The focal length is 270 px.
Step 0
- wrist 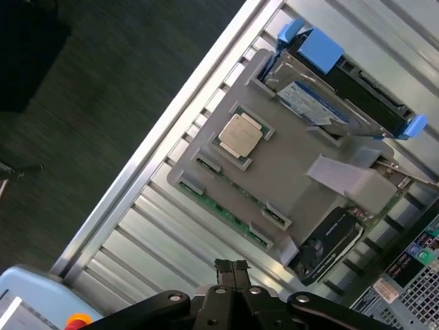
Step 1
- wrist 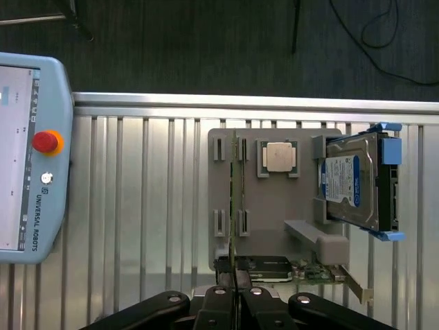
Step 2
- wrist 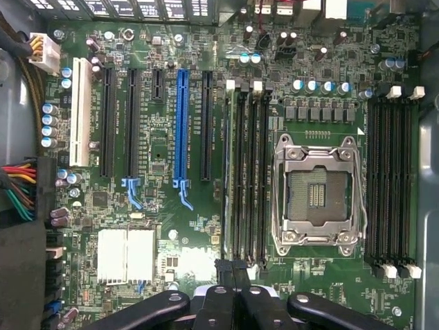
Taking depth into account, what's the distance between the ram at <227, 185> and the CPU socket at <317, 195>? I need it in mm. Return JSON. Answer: {"estimate_mm": 77}
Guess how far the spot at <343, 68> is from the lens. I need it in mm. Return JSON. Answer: {"estimate_mm": 238}
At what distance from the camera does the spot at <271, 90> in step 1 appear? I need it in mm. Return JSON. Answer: {"estimate_mm": 1282}
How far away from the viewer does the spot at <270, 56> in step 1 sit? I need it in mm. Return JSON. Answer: {"estimate_mm": 1288}
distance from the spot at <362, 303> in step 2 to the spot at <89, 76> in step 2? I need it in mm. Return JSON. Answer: {"estimate_mm": 302}
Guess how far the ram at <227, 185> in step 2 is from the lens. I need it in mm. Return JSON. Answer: {"estimate_mm": 230}
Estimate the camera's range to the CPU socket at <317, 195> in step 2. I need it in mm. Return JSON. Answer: {"estimate_mm": 232}
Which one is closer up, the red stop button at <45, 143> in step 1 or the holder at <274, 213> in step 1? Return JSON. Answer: {"estimate": "red stop button"}
